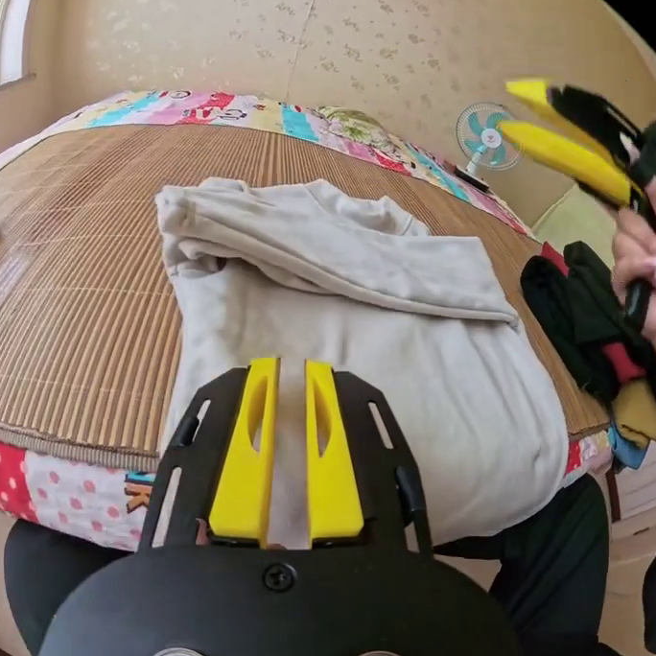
(1) I'd like the distance from the camera to point (x=422, y=208).
Solution: ~62.6 cm.
(2) Between point (x=257, y=161) and point (x=390, y=150), what's closest to the camera?
Solution: Point (x=257, y=161).
(3) Depth reading at point (x=423, y=139)?
Solution: ~137.2 cm.
(4) Tell me whether point (x=282, y=198) is closer to the camera than point (x=464, y=161). Yes or no?
Solution: Yes.
(5) From this vantage point, how far off is point (x=128, y=447)?
Solution: ~13.3 cm.
